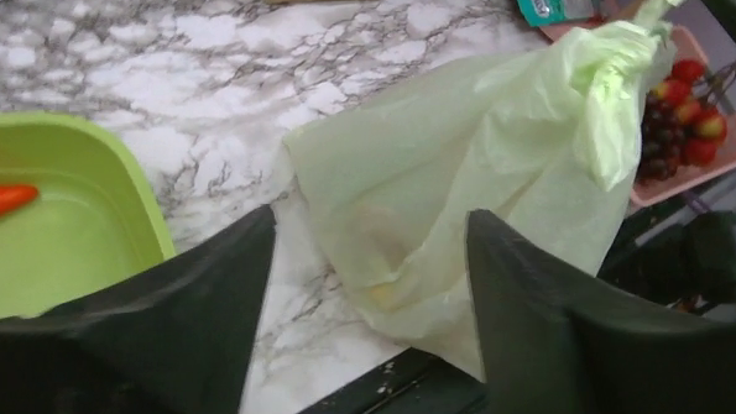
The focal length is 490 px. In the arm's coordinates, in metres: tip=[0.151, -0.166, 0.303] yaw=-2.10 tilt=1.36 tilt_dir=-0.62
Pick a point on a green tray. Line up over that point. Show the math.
Green tray: pixel (92, 231)
Where the gripper would land: (247, 333)
Error right in the image ≈ -0.126 m
Error up in the image ≈ 0.067 m
Image right, in the arm's axes = (cos(yaw), sin(yaw)) = (cos(-2.10), sin(-2.10)) = (-0.505, -0.863)
Image up, in the arm's axes = (-sin(yaw), cos(yaw)) = (0.863, -0.505)
Move = error right · image right + error up · image up = -0.126 · (-0.505, -0.863) + 0.067 · (0.863, -0.505) = (0.121, 0.075) m
Goal = tip + move = (0.151, -0.166) + (0.121, 0.075) = (0.272, -0.091) m
Distance to move = √(0.121² + 0.075²) = 0.142 m
Lined up to begin with (within 0.02 m)? 0.142 ≥ 0.02, so no
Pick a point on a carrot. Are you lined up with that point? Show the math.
Carrot: pixel (10, 197)
Where the gripper would land: (247, 333)
Error right in the image ≈ -0.180 m
Error up in the image ≈ 0.081 m
Image right, in the arm's axes = (cos(yaw), sin(yaw)) = (cos(-2.10), sin(-2.10)) = (-0.505, -0.863)
Image up, in the arm's axes = (-sin(yaw), cos(yaw)) = (0.863, -0.505)
Move = error right · image right + error up · image up = -0.180 · (-0.505, -0.863) + 0.081 · (0.863, -0.505) = (0.161, 0.114) m
Goal = tip + move = (0.151, -0.166) + (0.161, 0.114) = (0.312, -0.052) m
Distance to move = √(0.161² + 0.114²) = 0.197 m
Lined up (within 0.02 m)? 0.197 ≥ 0.02, so no
